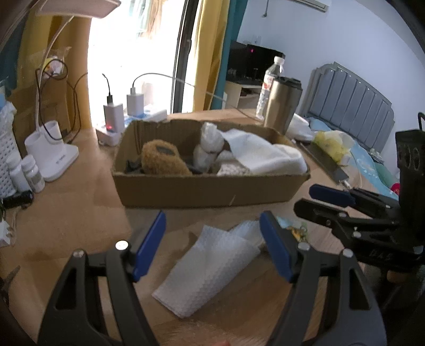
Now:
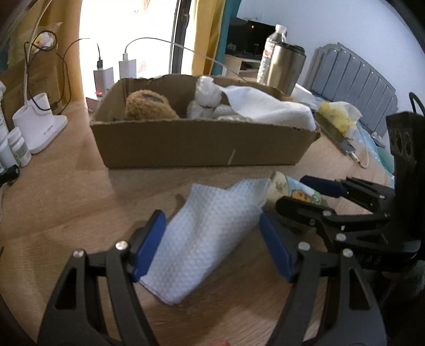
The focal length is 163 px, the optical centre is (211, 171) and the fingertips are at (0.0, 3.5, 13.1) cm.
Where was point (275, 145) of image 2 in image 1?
[270, 189]
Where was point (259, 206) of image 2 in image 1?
[256, 245]
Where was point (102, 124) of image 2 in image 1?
[123, 176]
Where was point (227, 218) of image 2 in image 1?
[230, 254]
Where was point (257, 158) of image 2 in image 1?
[254, 199]
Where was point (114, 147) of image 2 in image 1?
[133, 192]
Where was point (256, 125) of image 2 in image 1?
[253, 177]
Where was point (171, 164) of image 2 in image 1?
[181, 205]
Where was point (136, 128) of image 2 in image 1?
[153, 181]
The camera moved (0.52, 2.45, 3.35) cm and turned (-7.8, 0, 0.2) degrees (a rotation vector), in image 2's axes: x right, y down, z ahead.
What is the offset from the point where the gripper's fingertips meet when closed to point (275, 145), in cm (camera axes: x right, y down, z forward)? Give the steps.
Same point in image 1: (270, 189)
Lens distortion: too large to triangulate
Depth by eye ≈ 17.2 cm
Right of the camera ≈ 7.2 cm
Down from the camera ≈ -2.9 cm
From the fingertips = (right, down, depth) − fingertips = (7.2, -2.9, 17.2) − (0.0, 3.5, 13.1) = (7.2, -6.4, 4.1) cm
Between the fingers? no
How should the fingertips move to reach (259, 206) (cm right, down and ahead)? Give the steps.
Same point in image 1: (256, 245)
Lens distortion: too large to triangulate
Depth by eye ≈ 14.0 cm
Right of the camera ≈ 4.3 cm
Down from the camera ≈ 3.1 cm
From the fingertips = (right, down, depth) − fingertips = (4.3, 3.1, 14.0) − (0.0, 3.5, 13.1) = (4.3, -0.4, 0.9) cm
Between the fingers? maybe
